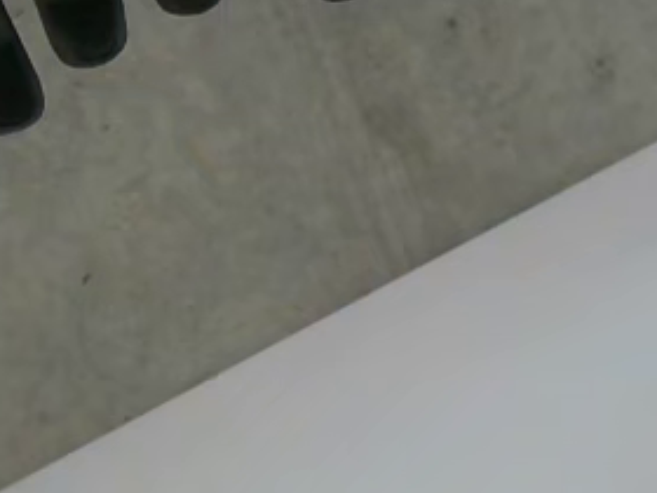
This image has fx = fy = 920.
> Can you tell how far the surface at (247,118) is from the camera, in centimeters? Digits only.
63.3
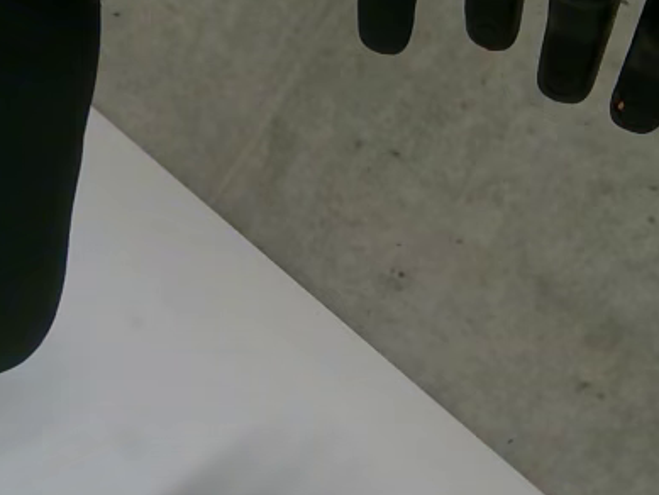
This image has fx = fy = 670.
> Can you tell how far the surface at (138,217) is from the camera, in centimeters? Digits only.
60.2
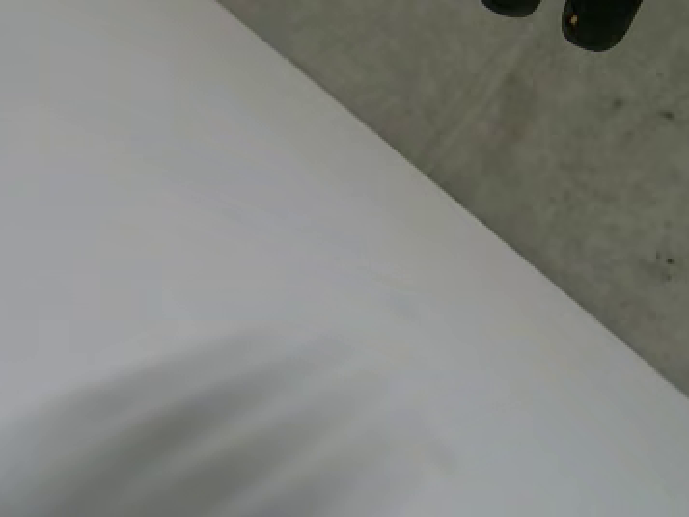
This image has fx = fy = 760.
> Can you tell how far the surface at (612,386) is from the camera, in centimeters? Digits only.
57.3
